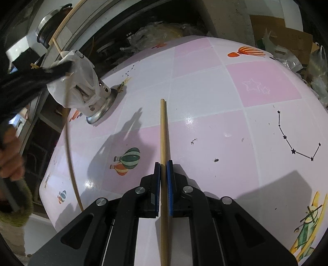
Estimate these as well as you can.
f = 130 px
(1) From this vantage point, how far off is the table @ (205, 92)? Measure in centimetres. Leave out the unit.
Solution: 16
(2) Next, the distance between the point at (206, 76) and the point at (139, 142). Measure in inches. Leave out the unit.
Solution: 6
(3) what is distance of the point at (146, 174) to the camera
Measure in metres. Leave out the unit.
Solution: 0.14
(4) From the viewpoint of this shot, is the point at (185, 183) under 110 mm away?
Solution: Yes.
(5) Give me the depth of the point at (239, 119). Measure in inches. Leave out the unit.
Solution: 5
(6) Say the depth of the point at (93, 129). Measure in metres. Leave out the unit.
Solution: 0.26
